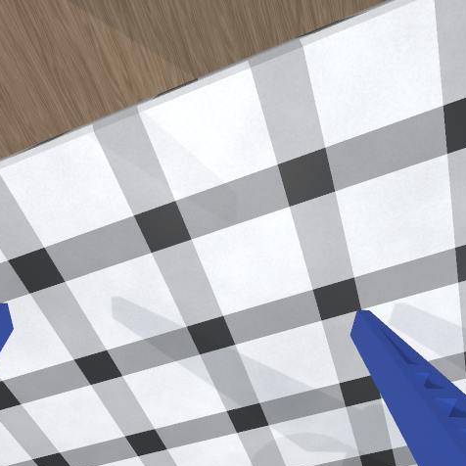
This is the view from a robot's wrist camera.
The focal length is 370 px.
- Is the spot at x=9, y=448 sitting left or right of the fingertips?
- Left.
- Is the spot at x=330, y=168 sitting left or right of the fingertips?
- Right.
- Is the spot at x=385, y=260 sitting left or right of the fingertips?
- Right.
